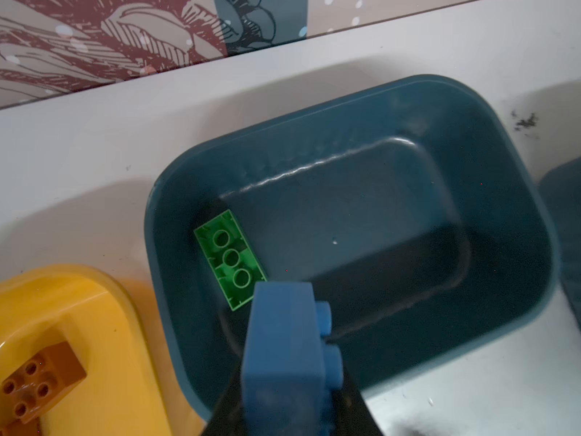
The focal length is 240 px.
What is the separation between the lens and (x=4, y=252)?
201 mm

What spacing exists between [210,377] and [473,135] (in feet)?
0.781

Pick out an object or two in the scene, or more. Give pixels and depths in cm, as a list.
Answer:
- light blue brick (285,351): 6.1 cm

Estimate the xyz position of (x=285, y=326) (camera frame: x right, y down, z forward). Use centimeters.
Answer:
(-0.1, 2.7, 6.7)

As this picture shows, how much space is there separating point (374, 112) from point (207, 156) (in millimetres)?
127

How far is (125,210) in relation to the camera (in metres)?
0.212

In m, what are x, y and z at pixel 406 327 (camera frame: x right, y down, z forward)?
(0.085, 0.075, 0.181)

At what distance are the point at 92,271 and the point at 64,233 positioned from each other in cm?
10.3

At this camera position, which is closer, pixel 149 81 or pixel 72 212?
pixel 72 212

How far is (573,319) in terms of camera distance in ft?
0.703

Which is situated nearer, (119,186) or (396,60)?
(119,186)

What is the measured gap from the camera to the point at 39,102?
0.224m

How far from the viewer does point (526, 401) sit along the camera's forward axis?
0.202 metres

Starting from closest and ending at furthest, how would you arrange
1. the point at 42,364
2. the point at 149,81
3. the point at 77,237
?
the point at 42,364
the point at 77,237
the point at 149,81

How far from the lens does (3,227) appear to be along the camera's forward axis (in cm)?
20.5

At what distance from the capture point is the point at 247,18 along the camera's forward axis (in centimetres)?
23.1

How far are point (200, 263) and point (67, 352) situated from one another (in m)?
0.114

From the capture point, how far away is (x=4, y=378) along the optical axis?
167 millimetres
